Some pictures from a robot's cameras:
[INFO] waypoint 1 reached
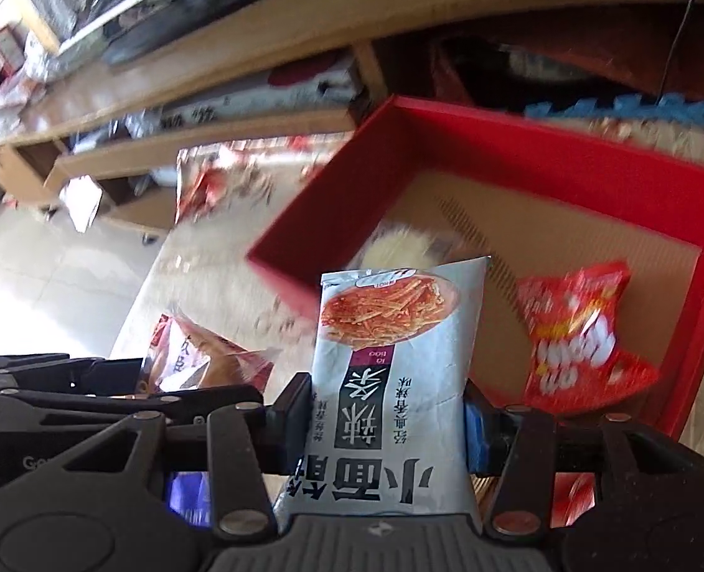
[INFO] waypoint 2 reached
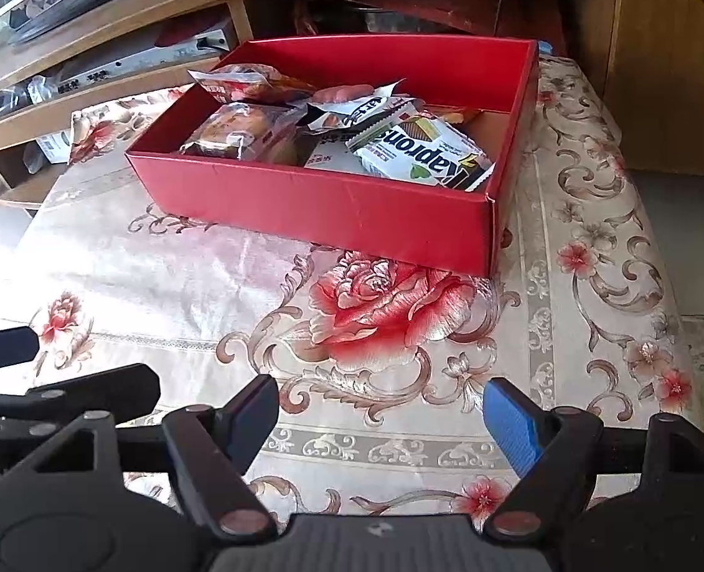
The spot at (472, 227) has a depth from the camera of 9.4 inches.
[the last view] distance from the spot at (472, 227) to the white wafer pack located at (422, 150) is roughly 2.8 inches
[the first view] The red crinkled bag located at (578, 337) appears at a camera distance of 9.6 inches.
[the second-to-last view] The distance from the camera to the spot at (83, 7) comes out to 26.1 inches.
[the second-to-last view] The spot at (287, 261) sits 13.4 inches from the camera.
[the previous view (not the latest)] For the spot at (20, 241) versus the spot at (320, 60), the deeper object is the spot at (20, 241).
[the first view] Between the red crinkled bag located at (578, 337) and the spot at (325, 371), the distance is 7.0 inches.
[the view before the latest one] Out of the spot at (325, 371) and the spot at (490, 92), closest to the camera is the spot at (325, 371).
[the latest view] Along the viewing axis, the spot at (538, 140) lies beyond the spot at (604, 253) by 2.8 inches.
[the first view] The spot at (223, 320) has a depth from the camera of 15.3 inches.
